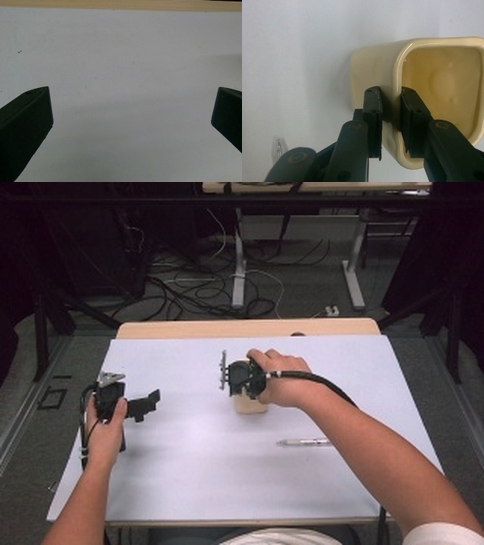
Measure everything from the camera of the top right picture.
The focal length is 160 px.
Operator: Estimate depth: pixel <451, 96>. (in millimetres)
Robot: Depth: 144 mm.
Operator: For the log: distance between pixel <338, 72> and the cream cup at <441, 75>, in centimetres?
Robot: About 10.8 cm.
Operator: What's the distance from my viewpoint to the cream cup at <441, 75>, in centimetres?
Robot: I'd say 15.2 cm.
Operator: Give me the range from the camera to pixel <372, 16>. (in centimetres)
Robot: The depth is 18.9 cm.
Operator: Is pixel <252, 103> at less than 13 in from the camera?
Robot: Yes.
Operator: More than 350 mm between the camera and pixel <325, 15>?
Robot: No.
